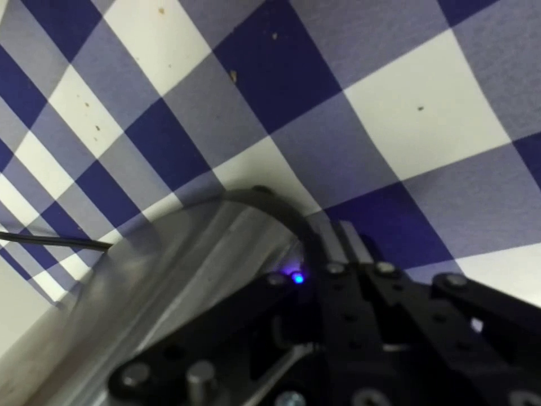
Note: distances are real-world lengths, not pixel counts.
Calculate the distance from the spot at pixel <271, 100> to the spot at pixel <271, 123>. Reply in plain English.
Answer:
It comes to 1.1 cm.
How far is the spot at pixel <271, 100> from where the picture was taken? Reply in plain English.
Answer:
It's 18.3 cm away.
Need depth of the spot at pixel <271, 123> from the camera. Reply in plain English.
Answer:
Roughly 19.0 cm from the viewpoint.
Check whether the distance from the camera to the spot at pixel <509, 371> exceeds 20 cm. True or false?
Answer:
False
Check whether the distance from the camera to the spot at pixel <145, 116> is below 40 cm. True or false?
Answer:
True
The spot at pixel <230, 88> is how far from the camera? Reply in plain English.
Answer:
Depth: 18.9 cm.
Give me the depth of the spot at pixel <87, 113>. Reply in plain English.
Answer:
About 24.6 cm.
